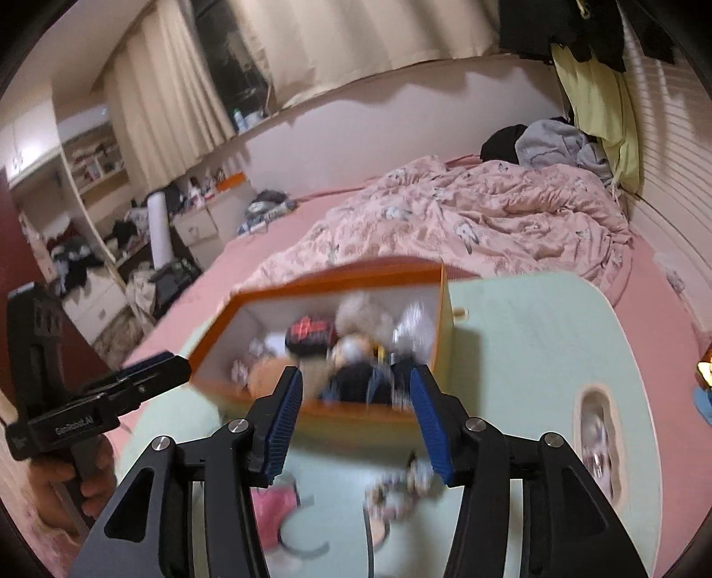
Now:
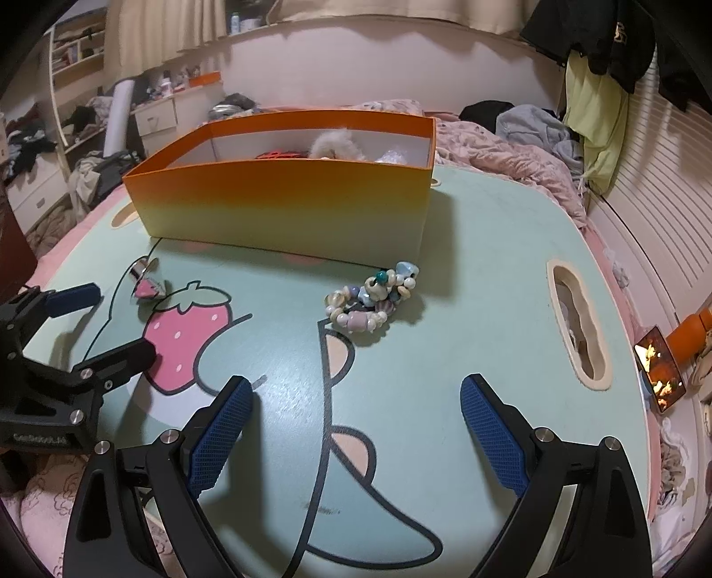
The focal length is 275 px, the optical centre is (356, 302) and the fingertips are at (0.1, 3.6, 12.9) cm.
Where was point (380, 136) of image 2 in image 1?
[395, 291]
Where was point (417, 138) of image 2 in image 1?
[429, 287]
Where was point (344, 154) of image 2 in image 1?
[365, 327]
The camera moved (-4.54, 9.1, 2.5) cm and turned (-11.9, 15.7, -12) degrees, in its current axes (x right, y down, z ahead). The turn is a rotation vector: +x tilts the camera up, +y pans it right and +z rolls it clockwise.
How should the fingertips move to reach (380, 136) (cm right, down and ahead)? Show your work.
In image 1: (395, 291)
Lens distortion: too large to triangulate
Depth by eye: about 21.0 cm
Right of the camera: about 2.1 cm
Down from the camera: about -14.6 cm
Offset = (right, down, depth) - fingertips = (2.1, -14.6, 21.0) - (0.1, 3.6, 12.9) = (2.0, -18.2, 8.1) cm
Between the fingers? no
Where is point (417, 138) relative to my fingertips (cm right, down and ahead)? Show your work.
In image 1: (429, 287)
Lens distortion: too large to triangulate
Depth by eye: about 20.2 cm
Right of the camera: about 5.2 cm
Down from the camera: about -14.1 cm
Offset = (right, down, depth) - fingertips = (5.2, -14.1, 20.2) - (0.1, 3.6, 12.9) = (5.1, -17.7, 7.3) cm
Between the fingers? no
